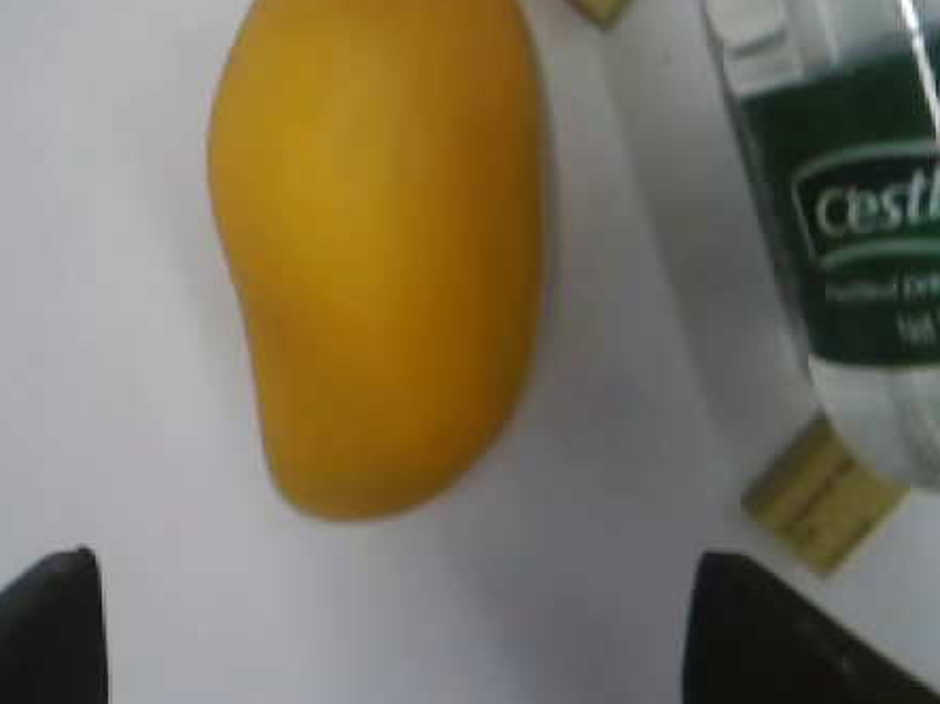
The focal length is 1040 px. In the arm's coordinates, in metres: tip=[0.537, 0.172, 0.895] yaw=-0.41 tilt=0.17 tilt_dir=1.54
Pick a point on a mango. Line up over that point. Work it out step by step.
Mango: pixel (378, 204)
Spot straight below the gripper: (407, 440)
Error right in the picture ≈ -0.006 m
Error up in the picture ≈ 0.043 m
Picture right, in the arm's axes = (cos(yaw), sin(yaw)) = (cos(-0.41), sin(-0.41)) = (0.917, -0.399)
Picture up, in the arm's axes = (-sin(yaw), cos(yaw)) = (0.399, 0.917)
Move = error right × picture right + error up × picture up = -0.006 × (0.917, -0.399) + 0.043 × (0.399, 0.917) = (0.012, 0.042) m
Goal = tip + move = (0.537, 0.172) + (0.012, 0.042) = (0.549, 0.214) m
Distance to move = √(0.012² + 0.042²) = 0.044 m
Lined up before the move (within 0.02 m)? 0.044 ≥ 0.02, so no
